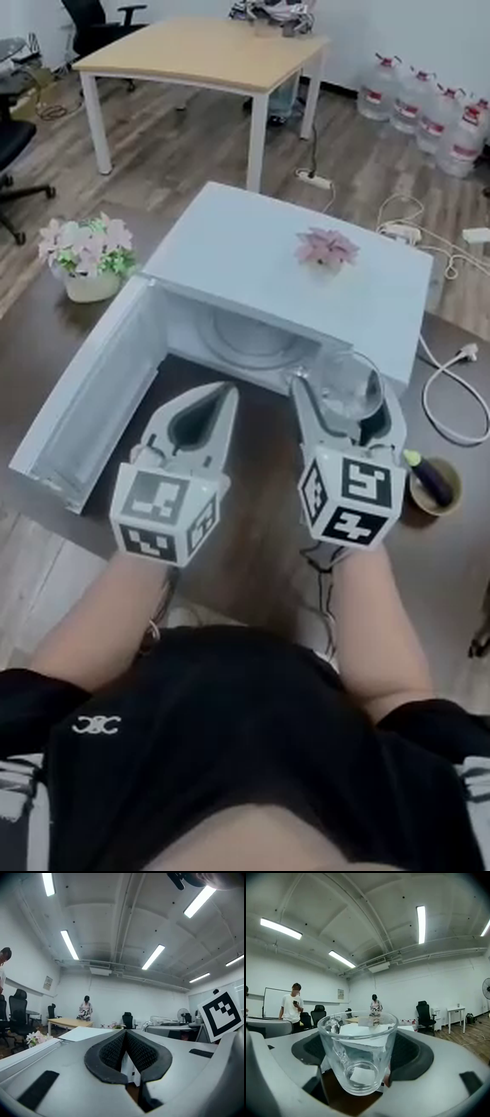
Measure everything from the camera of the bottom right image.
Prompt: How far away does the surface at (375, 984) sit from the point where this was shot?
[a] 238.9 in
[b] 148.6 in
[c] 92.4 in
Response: [b] 148.6 in

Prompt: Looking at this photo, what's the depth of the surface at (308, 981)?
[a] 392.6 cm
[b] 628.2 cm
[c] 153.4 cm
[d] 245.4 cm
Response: [d] 245.4 cm

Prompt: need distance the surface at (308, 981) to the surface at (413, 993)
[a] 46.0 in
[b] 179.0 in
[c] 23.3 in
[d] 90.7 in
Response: [b] 179.0 in

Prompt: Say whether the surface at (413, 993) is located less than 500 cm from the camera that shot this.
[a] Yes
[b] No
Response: [a] Yes

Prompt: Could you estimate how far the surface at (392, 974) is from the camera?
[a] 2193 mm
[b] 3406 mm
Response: [b] 3406 mm

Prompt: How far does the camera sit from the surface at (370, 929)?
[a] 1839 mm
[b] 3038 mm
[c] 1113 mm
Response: [a] 1839 mm

